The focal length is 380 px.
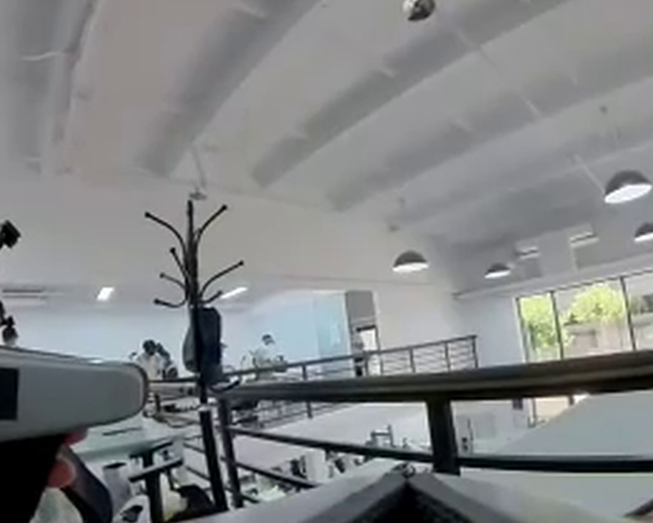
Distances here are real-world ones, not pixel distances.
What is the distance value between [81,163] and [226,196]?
212.2cm

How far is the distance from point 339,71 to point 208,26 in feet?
4.610

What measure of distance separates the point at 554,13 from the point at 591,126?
2.141m

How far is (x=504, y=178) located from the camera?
5.645 metres

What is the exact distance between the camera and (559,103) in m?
3.901

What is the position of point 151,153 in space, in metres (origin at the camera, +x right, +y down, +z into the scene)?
(-2.305, -1.408, 4.906)

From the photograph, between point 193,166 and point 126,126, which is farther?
point 193,166

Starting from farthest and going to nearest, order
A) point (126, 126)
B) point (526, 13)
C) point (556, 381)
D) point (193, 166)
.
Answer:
point (193, 166) > point (126, 126) > point (526, 13) > point (556, 381)

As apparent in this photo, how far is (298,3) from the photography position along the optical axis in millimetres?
2836

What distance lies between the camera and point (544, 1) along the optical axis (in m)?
2.684

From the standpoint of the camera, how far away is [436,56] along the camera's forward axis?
358.2 cm

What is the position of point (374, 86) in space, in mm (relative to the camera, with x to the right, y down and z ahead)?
(486, -2004, 4166)

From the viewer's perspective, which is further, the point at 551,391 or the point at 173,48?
the point at 173,48

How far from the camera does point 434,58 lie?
11.843 ft

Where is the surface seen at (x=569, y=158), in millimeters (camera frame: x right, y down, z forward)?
(3569, -1641, 4917)

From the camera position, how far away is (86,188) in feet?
16.564

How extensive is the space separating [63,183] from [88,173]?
14.39 inches

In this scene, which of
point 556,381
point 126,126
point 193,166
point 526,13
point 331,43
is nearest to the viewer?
point 556,381

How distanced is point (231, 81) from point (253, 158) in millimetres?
1990

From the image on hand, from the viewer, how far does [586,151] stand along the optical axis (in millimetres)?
4661

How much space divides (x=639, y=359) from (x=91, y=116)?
196.27 inches

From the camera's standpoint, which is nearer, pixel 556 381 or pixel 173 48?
pixel 556 381

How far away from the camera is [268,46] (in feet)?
10.420
